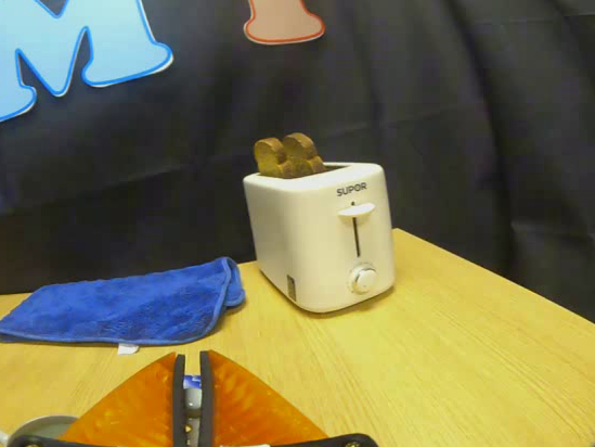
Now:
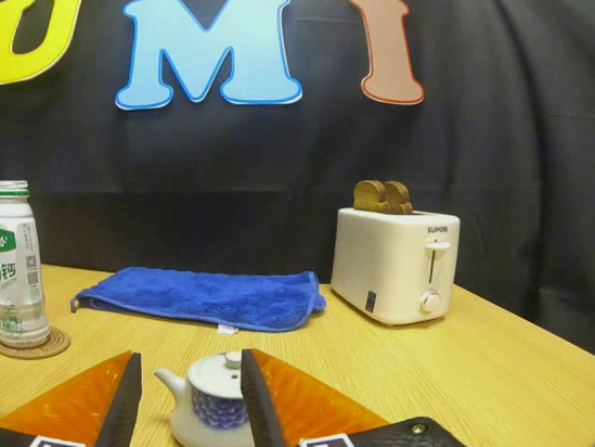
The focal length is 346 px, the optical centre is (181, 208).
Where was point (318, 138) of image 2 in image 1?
[204, 101]
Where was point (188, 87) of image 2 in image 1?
[49, 82]
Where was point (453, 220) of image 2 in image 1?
[373, 171]
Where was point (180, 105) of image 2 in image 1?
[45, 104]
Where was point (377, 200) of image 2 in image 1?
[277, 161]
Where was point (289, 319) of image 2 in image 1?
[193, 327]
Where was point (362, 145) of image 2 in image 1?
[260, 97]
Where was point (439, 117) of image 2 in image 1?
[347, 48]
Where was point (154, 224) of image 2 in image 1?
[55, 235]
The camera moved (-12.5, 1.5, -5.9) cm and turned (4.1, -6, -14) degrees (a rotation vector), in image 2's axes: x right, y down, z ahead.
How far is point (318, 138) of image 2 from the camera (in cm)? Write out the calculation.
Match in image 1: (204, 101)
Lens distortion: too large to triangulate
Depth ≈ 62.0 cm
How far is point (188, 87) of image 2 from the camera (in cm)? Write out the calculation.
Match in image 1: (49, 82)
Lens distortion: too large to triangulate
Depth ≈ 63.8 cm
